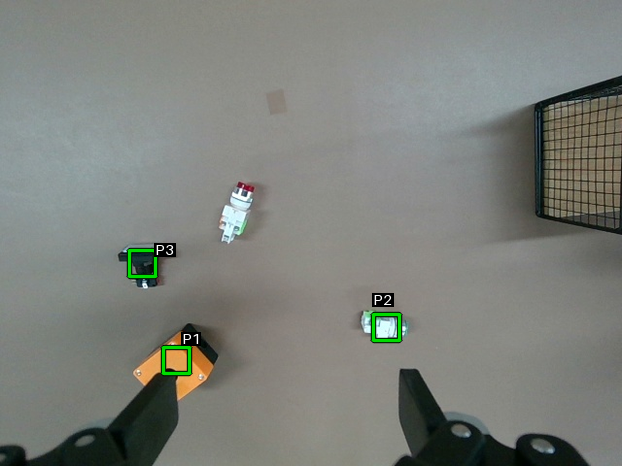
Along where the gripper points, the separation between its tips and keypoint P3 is 357 mm.
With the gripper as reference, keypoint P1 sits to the left.
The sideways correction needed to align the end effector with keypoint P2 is 112 mm right.
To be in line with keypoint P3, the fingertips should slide 229 mm left.
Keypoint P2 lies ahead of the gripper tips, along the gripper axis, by 359 mm.
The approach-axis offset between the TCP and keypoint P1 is 332 mm.
